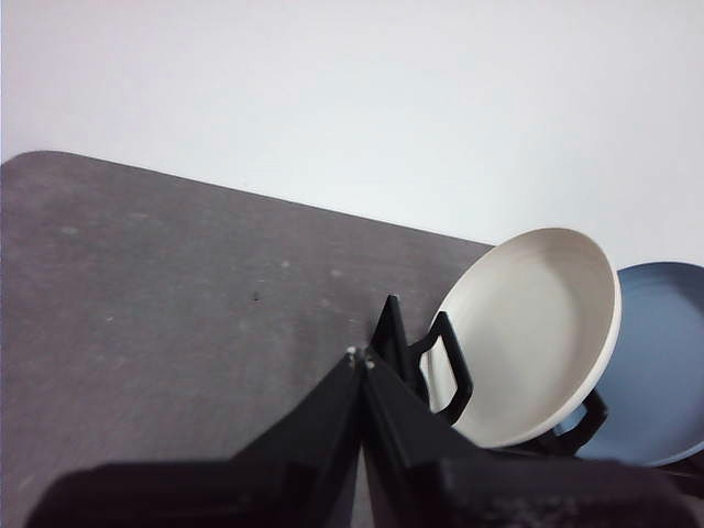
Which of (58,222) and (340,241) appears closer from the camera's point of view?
(58,222)

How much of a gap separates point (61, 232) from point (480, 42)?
23.05 inches

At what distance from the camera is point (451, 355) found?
1.428 ft

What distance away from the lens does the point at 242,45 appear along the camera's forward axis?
0.683 metres

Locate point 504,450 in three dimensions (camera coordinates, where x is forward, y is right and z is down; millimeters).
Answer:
(428, 122, 158)

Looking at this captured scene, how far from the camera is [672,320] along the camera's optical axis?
17.94 inches

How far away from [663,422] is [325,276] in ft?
1.248

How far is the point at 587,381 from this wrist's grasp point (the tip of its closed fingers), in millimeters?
249

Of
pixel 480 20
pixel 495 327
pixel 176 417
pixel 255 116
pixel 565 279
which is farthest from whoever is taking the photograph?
pixel 255 116

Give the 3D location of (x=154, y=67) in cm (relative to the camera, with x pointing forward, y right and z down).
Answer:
(68.7, -28.2, -27.0)

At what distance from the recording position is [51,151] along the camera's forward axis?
2.366ft

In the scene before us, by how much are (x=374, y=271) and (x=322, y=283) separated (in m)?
0.093

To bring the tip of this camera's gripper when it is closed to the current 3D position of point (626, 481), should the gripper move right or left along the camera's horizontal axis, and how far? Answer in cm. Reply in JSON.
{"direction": "right", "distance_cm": 2.9}

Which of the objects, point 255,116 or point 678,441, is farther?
point 255,116

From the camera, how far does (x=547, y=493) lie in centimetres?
5.3

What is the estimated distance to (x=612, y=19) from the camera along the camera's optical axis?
690mm

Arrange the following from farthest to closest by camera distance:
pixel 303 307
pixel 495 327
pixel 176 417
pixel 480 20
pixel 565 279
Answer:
pixel 480 20 → pixel 303 307 → pixel 495 327 → pixel 565 279 → pixel 176 417

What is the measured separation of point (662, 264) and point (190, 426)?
441 mm

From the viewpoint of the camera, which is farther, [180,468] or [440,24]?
[440,24]

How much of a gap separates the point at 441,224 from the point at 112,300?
0.538 m

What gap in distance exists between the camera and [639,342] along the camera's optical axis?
18.40 inches

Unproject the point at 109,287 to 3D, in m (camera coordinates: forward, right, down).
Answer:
(0.490, -0.245, 0.022)

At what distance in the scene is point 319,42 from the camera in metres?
0.688

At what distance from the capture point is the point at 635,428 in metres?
0.419

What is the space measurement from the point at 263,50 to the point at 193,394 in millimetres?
490

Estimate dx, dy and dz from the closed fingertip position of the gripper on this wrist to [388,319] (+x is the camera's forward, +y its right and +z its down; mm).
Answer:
(330, 26, 24)

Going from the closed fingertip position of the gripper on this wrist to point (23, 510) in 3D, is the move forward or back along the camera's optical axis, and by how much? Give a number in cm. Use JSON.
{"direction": "forward", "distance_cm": 15.9}
